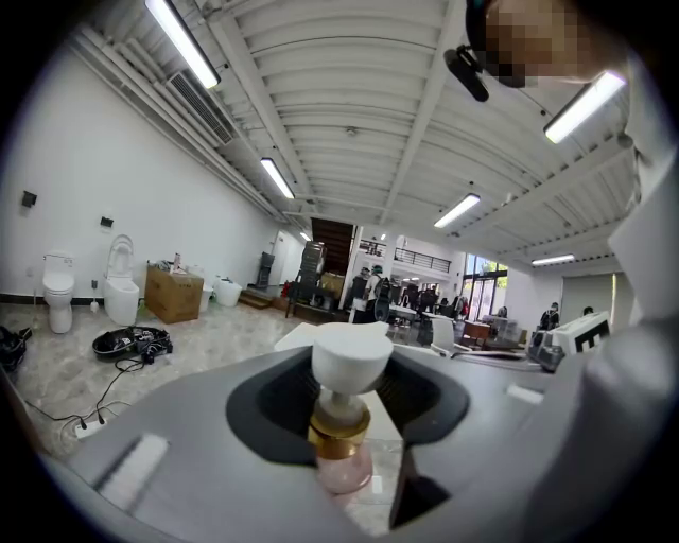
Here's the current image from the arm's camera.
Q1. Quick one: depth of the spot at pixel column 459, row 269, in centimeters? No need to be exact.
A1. I'd say 626 centimeters.

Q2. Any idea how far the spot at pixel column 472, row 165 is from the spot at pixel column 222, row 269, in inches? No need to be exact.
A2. About 190 inches.

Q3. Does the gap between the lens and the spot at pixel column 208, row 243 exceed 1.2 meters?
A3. yes

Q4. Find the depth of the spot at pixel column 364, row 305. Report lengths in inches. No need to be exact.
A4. The depth is 129 inches.

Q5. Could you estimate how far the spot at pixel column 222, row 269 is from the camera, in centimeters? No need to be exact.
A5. Somewhere near 307 centimeters.

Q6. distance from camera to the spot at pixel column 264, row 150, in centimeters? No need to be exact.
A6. 207 centimeters or so.

